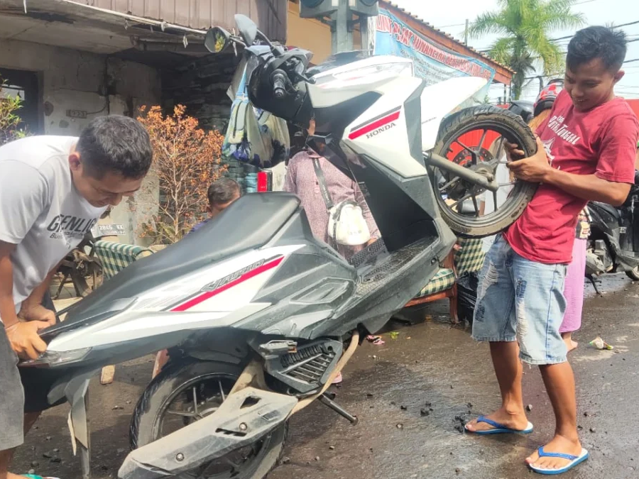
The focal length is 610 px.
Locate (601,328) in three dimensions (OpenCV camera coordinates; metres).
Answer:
(2.59, 0.81, 5.56)

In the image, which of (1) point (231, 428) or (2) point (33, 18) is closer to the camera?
(1) point (231, 428)

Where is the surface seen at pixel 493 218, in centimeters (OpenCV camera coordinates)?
(85, -10, 298)

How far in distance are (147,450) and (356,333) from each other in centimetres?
96

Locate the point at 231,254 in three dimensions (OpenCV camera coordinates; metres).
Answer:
(-0.33, 0.06, 2.29)

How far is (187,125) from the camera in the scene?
696 cm

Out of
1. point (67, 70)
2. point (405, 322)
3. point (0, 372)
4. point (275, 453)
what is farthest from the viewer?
point (67, 70)

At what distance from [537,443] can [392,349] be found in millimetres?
1786

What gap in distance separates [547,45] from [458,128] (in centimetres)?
2235

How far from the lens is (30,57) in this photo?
24.6 ft

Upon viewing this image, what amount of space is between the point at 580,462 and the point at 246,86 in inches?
94.9

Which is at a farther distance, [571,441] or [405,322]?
[405,322]

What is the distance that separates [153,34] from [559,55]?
19972mm

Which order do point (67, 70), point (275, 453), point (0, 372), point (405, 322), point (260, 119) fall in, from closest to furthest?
point (0, 372)
point (275, 453)
point (260, 119)
point (405, 322)
point (67, 70)

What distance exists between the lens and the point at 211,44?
2.69 meters

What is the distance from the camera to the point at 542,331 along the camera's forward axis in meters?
2.88

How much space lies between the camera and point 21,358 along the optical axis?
211 cm

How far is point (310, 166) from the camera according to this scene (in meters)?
4.10

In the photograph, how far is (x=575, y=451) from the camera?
2919 mm

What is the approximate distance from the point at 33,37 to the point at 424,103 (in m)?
6.01

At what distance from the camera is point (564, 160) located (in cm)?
294

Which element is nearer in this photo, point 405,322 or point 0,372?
point 0,372

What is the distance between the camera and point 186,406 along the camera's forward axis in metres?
2.37
